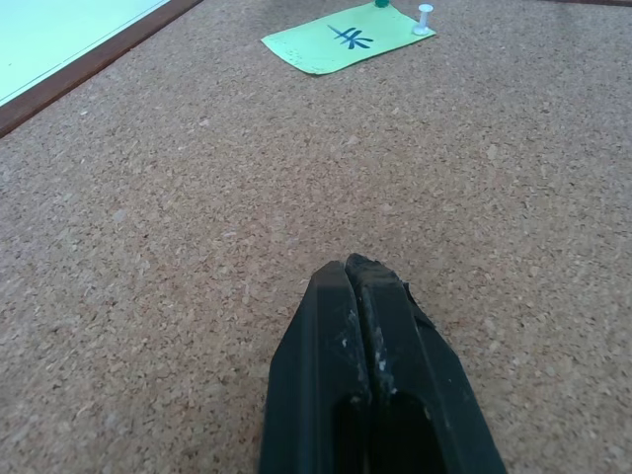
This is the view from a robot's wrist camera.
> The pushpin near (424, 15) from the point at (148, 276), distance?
The real-world distance between the pushpin near (424, 15) and the point at (148, 276) is approximately 173 millimetres.
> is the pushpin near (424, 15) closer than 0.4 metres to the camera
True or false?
true
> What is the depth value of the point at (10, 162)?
From the lens, the point at (10, 162) is about 151 millimetres away.
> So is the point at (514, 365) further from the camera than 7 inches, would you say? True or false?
false
